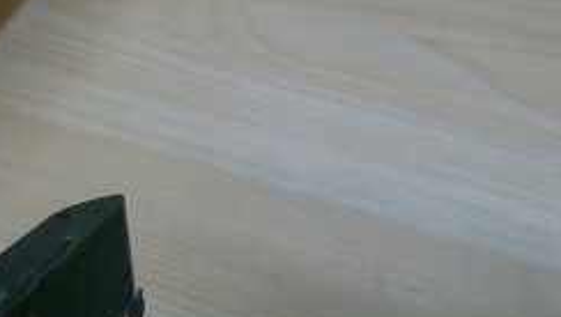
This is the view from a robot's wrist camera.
[request] How far away does the surface at column 33, row 104 sit from the point where this was shot in millimetres?
[reply] About 191 millimeters
[request] How far away does the surface at column 235, row 111 sit from the point where this was shot in millimetres?
[reply] About 174 millimeters
[request] How far away does the surface at column 203, row 171 sit from the point where this was shot in millimetres?
[reply] About 165 millimeters
[request] How far away does the surface at column 106, row 313 sit from the point where this was shot in millimetres?
[reply] About 77 millimeters
[request] How far away does the surface at column 198, row 109 sit from the point where this was shot in millimetres?
[reply] About 178 millimeters
